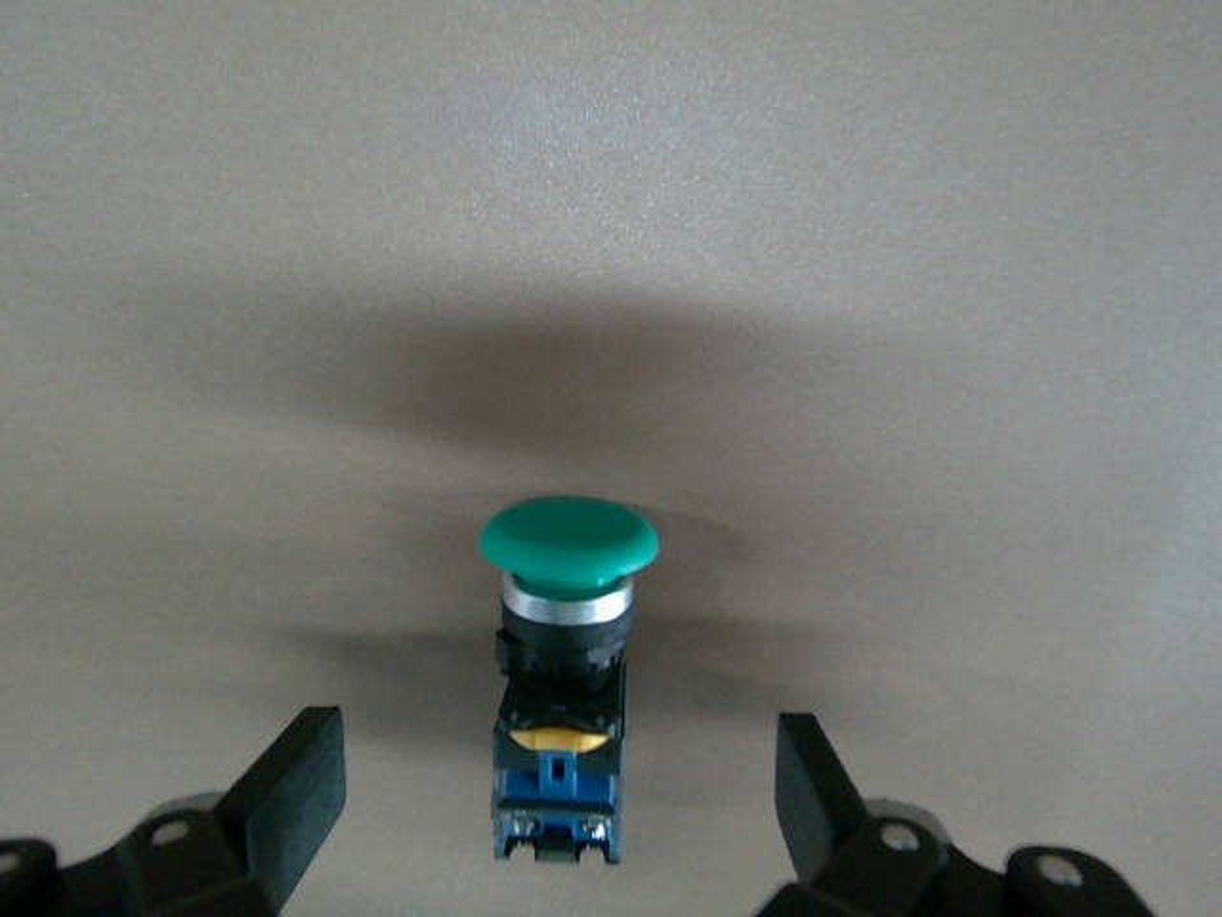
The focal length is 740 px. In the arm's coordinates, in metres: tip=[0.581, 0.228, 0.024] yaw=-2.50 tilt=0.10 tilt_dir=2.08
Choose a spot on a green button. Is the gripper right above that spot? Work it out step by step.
Green button: at (566, 545)
Where the gripper would land: (567, 730)
Error right in the image ~ 0.001 m
Error up in the image ~ 0.042 m
Image right, in the arm's axes = (cos(yaw), sin(yaw)) = (cos(-2.50), sin(-2.50)) = (-0.801, -0.598)
Image up, in the arm's axes = (-sin(yaw), cos(yaw)) = (0.598, -0.801)
Move = error right * image right + error up * image up = 0.001 * (-0.801, -0.598) + 0.042 * (0.598, -0.801) = (0.024, -0.034) m
Goal = tip + move = (0.581, 0.228) + (0.024, -0.034) = (0.605, 0.194) m
Distance to move = sqrt(0.024**2 + (-0.034)**2) = 0.042 m
Lined up (within 0.02 m)? 0.042 >= 0.02, so no
